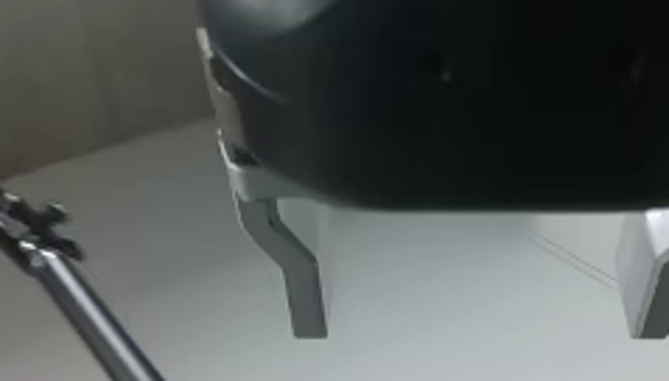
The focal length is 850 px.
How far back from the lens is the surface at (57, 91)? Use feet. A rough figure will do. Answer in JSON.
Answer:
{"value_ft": 8}
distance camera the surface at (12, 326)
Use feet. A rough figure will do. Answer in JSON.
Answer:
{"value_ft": 6}
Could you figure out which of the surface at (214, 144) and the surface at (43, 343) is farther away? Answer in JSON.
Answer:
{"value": "surface at (214, 144)"}
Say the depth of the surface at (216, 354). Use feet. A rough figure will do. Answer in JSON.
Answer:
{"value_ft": 5}
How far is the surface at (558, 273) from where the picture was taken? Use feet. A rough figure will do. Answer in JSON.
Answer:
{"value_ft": 6}
